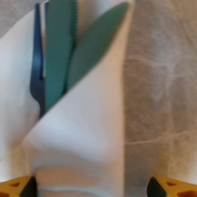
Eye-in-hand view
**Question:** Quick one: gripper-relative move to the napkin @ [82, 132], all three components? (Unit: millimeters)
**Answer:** 5mm to the left, 38mm up, 1mm back

